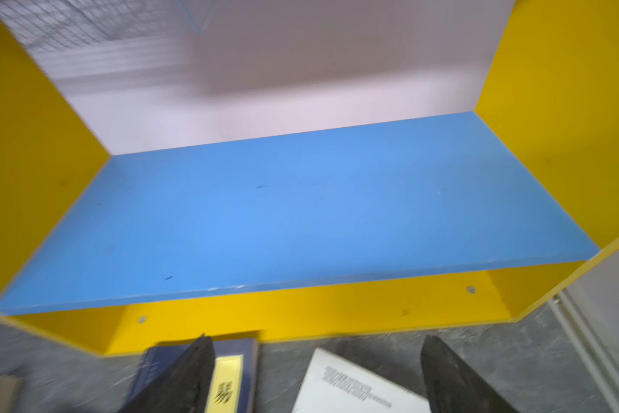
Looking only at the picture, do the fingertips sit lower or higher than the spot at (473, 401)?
Higher.
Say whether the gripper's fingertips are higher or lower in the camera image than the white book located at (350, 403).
Higher.
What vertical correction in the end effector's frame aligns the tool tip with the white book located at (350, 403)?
Down 6.2 inches.
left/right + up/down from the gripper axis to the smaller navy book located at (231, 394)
Left 3.4 inches / down 7.4 inches.
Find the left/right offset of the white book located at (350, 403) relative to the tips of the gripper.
Right 1.3 inches.
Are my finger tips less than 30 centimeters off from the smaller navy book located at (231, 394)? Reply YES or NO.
YES.
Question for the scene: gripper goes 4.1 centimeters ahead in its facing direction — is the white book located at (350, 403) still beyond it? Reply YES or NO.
YES.
